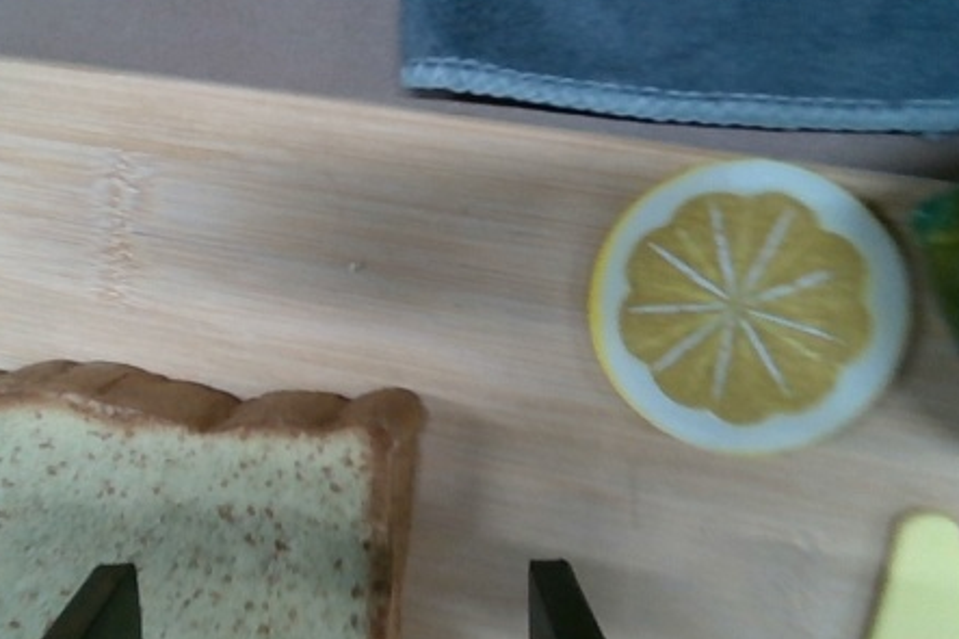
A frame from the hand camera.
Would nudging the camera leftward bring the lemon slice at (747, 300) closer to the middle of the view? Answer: no
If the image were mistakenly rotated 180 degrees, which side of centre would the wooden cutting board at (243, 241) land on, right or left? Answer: right
